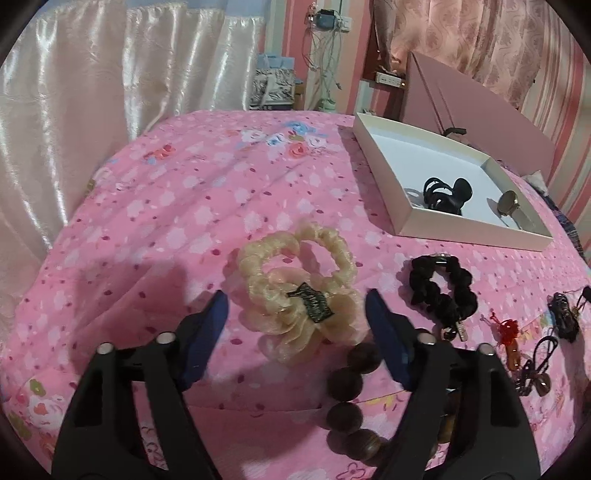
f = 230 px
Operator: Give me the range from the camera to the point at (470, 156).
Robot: 34.6cm.
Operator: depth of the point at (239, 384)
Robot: 10.0cm.
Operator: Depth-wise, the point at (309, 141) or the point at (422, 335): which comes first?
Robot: The point at (422, 335).
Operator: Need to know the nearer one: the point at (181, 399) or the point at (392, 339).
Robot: The point at (181, 399).
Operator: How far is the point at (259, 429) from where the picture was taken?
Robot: 8.3cm.
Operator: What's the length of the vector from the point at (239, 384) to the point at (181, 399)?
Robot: 6.4cm.
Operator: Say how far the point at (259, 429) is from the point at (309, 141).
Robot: 30.0cm.
